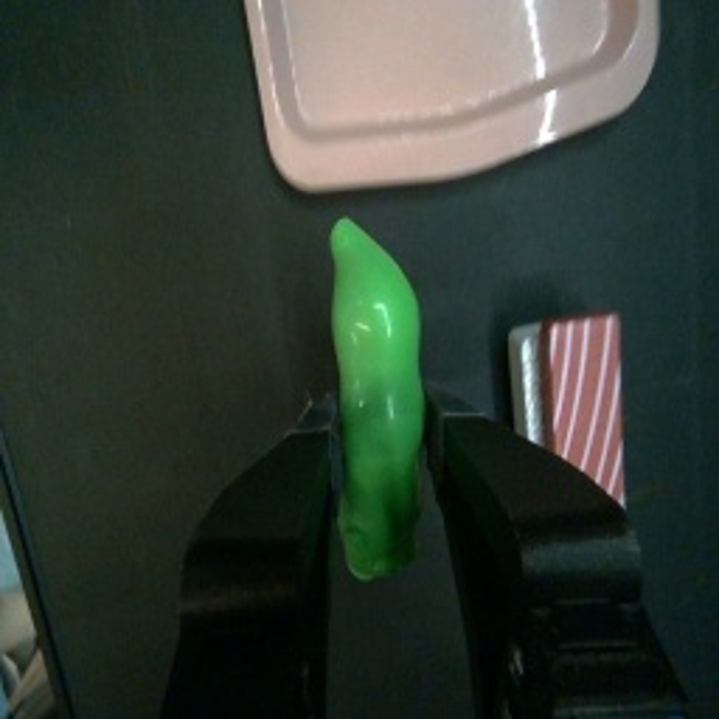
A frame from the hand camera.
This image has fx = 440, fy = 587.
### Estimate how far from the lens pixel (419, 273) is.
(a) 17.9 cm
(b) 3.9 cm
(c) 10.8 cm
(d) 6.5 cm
a

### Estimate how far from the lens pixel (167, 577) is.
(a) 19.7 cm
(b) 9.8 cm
a

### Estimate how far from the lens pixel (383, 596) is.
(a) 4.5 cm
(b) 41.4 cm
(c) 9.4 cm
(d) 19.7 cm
d

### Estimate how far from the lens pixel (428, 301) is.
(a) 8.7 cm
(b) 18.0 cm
b

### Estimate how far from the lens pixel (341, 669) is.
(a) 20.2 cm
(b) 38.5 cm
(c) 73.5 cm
a

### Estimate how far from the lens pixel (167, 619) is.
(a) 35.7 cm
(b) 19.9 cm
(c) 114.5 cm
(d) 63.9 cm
b

